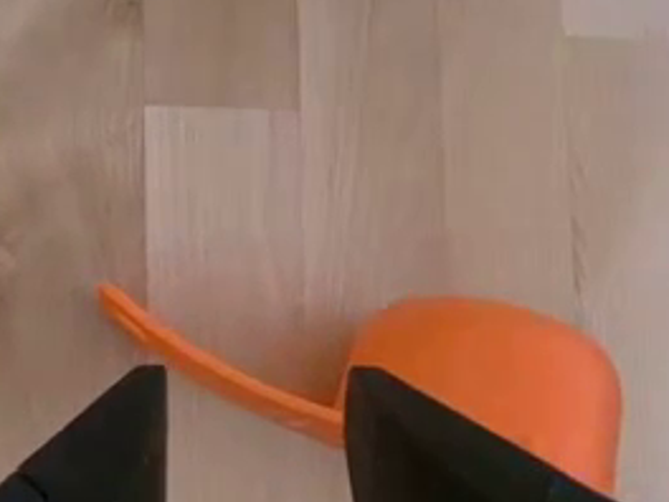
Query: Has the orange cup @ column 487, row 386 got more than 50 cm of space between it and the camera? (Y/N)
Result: N
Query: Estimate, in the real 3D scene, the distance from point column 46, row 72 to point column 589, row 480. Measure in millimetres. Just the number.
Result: 166
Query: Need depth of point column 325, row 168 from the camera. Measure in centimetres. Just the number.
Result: 24.2
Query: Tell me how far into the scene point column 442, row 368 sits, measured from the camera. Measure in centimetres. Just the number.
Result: 19.6
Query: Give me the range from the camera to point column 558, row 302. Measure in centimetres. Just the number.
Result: 27.3
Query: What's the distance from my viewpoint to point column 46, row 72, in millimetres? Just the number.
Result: 209
